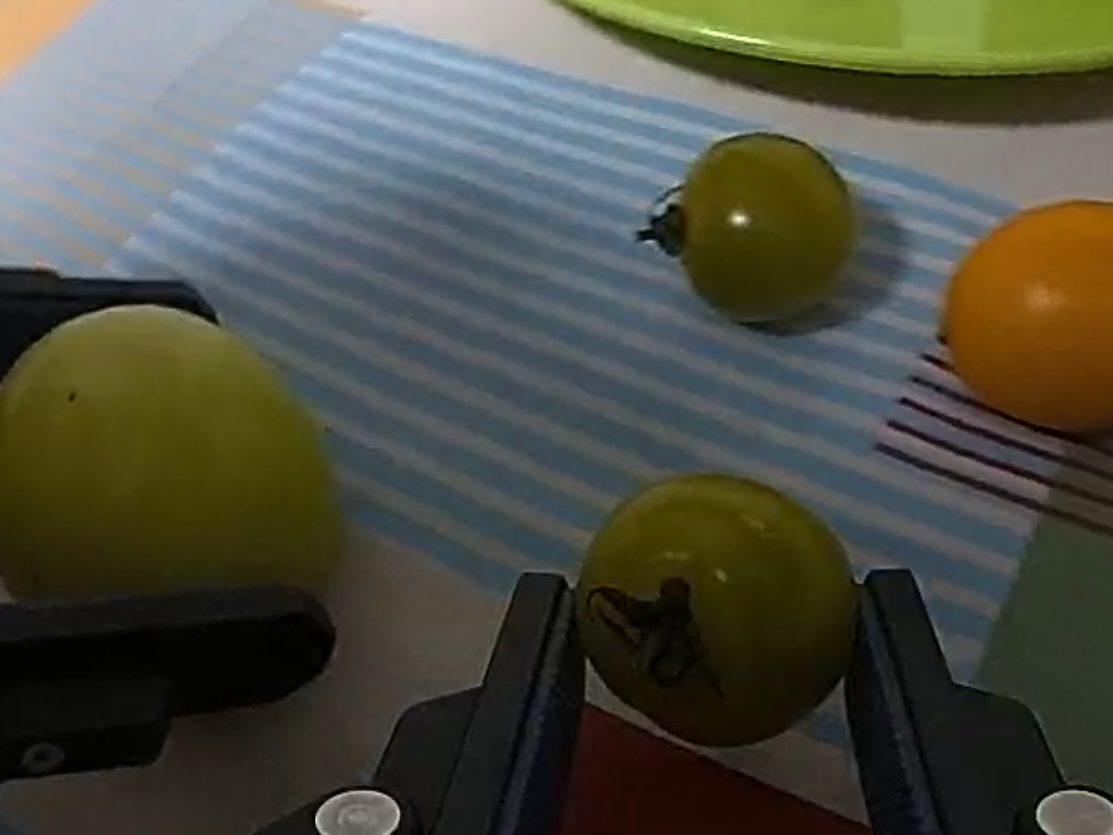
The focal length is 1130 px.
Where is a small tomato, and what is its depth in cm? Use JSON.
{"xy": [716, 604], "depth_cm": 10.2}
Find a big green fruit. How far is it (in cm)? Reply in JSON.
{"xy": [154, 459], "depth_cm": 11.6}
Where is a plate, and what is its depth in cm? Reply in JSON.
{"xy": [881, 28], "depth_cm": 19.5}
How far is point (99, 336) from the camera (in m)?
0.123
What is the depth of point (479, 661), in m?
0.140
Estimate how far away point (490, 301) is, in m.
0.181
